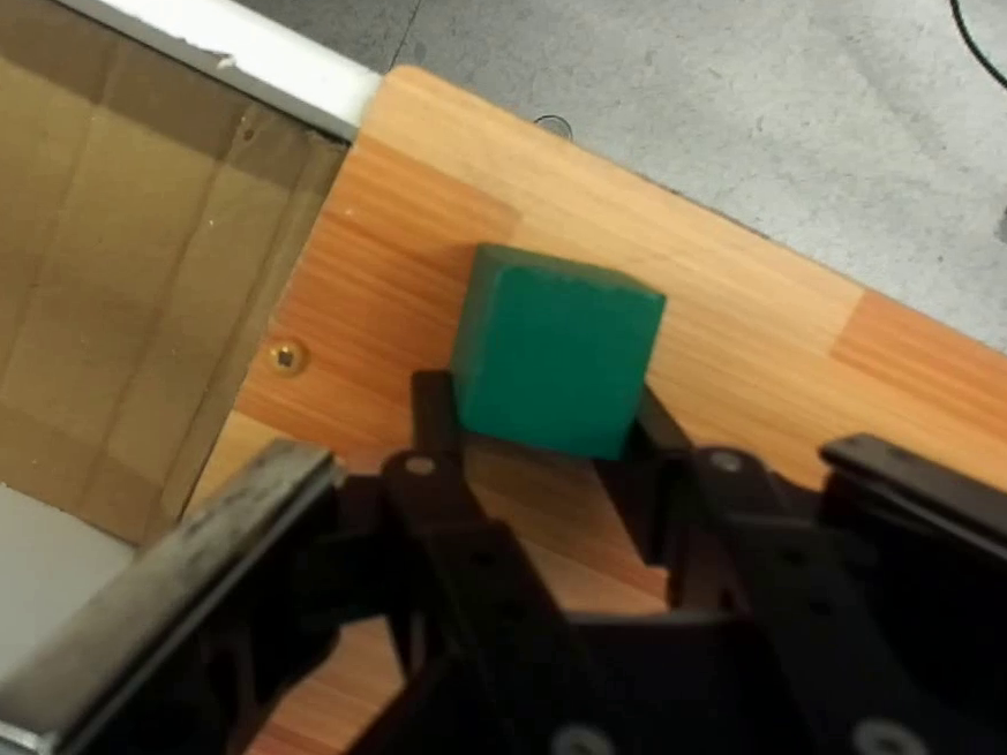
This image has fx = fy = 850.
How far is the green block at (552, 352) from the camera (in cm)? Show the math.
Physical size ≈ 3.3 cm
Opposite edges: (529, 446), (574, 263)
Size in the image = √((574 − 529)² + (446 − 263)²) = 188 px
Distance from the camera = focal length × physical size ÷ size in the image = 850 × 3.3 ÷ 188 = 14.9 cm
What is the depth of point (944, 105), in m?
0.727
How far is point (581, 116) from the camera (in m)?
0.725
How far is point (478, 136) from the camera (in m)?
0.165
